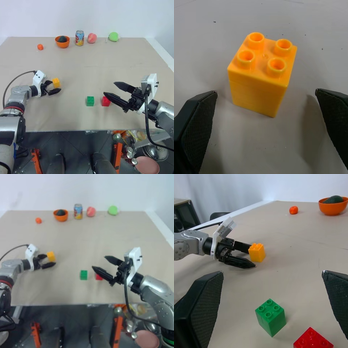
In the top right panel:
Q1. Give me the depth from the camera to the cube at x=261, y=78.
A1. Approx. 0.072 m

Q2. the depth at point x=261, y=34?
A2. Approx. 0.086 m

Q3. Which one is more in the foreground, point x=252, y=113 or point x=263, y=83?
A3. Point x=263, y=83

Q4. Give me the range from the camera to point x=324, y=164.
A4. Approx. 0.081 m

